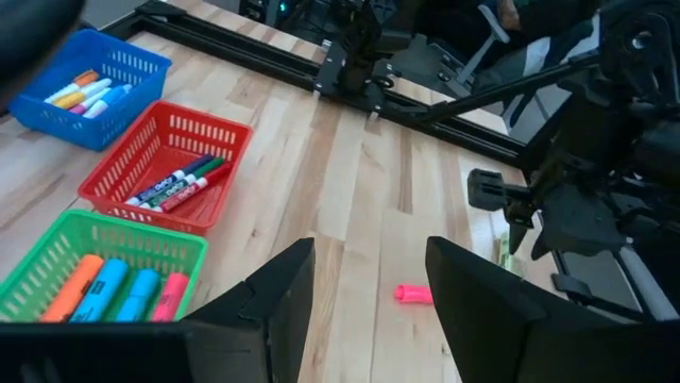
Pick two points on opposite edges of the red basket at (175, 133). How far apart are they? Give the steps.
Real span ≈ 12.1 cm
Opposite edges: (111, 150), (228, 186)
Span in the image = sqrt((228 - 111)^2 + (186 - 150)^2) = 122 px
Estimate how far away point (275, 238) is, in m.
0.381
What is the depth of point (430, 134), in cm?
63.3
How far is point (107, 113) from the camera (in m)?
0.357
